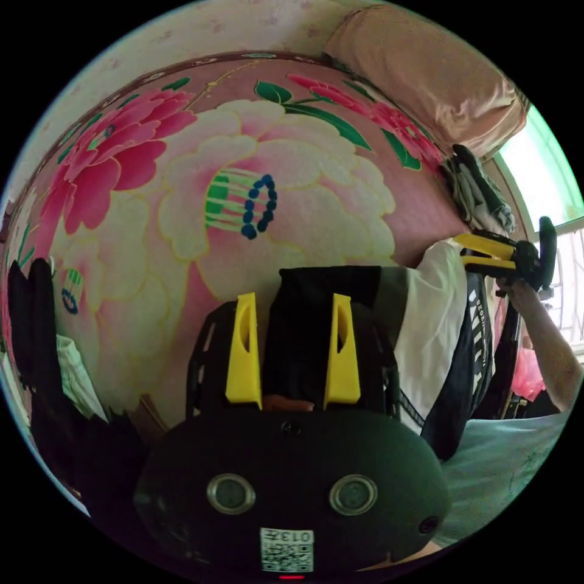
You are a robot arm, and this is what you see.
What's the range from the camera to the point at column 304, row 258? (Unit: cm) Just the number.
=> 19.8
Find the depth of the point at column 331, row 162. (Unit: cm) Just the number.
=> 23.0
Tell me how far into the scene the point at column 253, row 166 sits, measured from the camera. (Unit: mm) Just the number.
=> 197
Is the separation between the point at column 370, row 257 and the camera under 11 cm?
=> No.
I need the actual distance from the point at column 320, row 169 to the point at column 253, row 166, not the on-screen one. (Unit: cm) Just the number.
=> 10.2
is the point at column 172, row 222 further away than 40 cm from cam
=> No.
